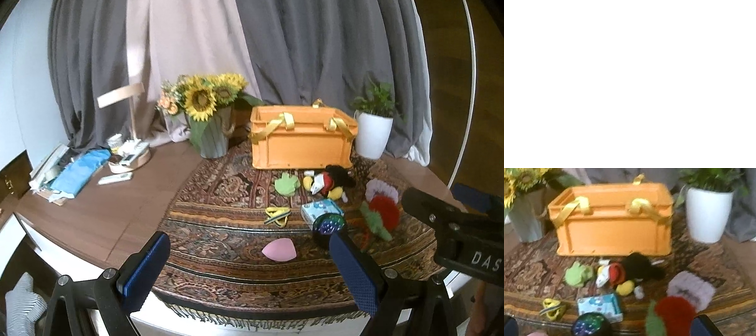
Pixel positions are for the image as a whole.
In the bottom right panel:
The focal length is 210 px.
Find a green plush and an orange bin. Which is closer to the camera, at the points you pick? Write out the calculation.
Green plush: pixel (578, 275), depth ≈ 43.2 cm
Orange bin: pixel (613, 226), depth ≈ 48.8 cm
Comparison: 43.2 < 48.8
Closer to the camera: green plush
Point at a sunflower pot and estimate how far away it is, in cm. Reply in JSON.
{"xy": [525, 205], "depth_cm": 56.9}
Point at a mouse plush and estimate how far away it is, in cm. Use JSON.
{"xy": [628, 275], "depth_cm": 40.6}
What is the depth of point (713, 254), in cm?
50.1
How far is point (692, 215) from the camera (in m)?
0.54
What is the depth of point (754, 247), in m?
0.51
